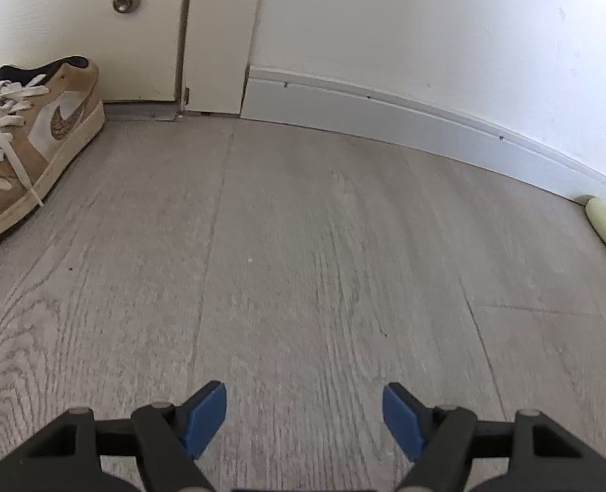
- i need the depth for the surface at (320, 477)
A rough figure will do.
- 0.17 meters
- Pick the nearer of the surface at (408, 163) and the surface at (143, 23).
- the surface at (143, 23)
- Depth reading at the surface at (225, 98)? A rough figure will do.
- 0.40 meters
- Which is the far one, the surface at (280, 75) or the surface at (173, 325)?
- the surface at (280, 75)
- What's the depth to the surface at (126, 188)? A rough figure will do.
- 0.30 meters
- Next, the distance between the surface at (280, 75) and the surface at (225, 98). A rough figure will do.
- 0.07 meters
